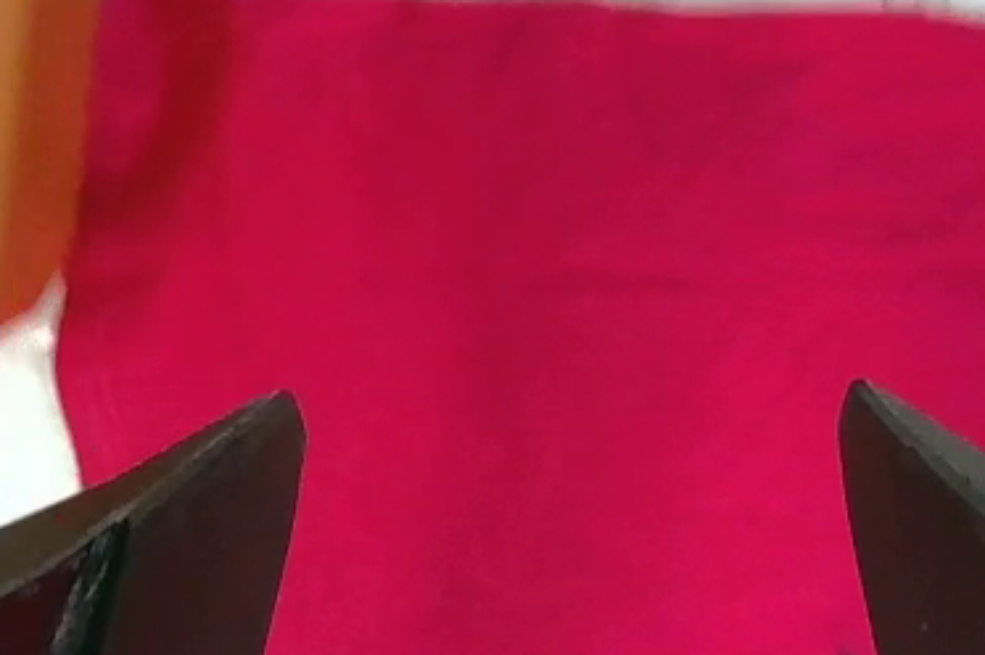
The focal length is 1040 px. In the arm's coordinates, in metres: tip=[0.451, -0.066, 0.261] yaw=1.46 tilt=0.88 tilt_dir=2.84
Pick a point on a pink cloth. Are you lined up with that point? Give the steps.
Pink cloth: pixel (571, 262)
Where the gripper would land, going straight down: (427, 327)
Offset right in the picture ≈ 0.054 m
Offset up in the picture ≈ 0.024 m
Picture right, in the arm's axes = (cos(yaw), sin(yaw)) = (cos(1.46), sin(1.46)) = (0.111, 0.994)
Picture up, in the arm's axes = (-sin(yaw), cos(yaw)) = (-0.994, 0.111)
Move = offset right × picture right + offset up × picture up = 0.054 × (0.111, 0.994) + 0.024 × (-0.994, 0.111) = (-0.018, 0.056) m
Goal = tip + move = (0.451, -0.066) + (-0.018, 0.056) = (0.433, -0.010) m
Length of the move = √((-0.018)² + 0.056²) = 0.059 m
Lined up (within 0.02 m)? 0.059 ≥ 0.02, so no
